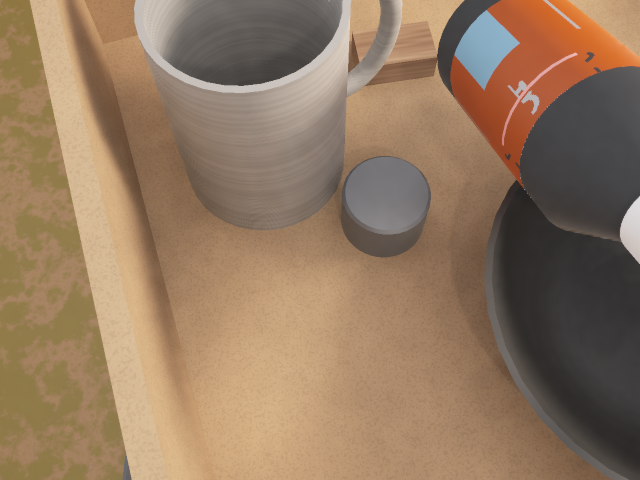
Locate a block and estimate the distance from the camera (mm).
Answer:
[404, 56], 377 mm

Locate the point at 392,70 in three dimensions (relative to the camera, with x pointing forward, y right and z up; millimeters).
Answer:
(381, 38, 89)

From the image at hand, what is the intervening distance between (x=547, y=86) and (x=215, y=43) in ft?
0.542

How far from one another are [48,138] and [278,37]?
1109 mm

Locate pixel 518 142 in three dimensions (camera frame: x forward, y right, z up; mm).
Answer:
(238, 65, 32)

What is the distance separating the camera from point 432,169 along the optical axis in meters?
0.368

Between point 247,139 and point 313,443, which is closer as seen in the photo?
point 247,139

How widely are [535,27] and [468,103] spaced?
37 millimetres

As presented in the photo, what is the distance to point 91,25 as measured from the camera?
0.368 metres

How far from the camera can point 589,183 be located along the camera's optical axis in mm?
216

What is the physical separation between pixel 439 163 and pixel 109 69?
0.184 meters

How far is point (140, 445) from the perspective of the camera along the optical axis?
199 millimetres

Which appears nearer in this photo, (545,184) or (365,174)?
(545,184)

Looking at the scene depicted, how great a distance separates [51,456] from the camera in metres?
1.102

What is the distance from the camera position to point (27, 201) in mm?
1282

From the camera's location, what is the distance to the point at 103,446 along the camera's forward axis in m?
1.108

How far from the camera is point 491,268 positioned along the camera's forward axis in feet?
0.974

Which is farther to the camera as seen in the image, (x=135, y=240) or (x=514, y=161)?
(x=135, y=240)
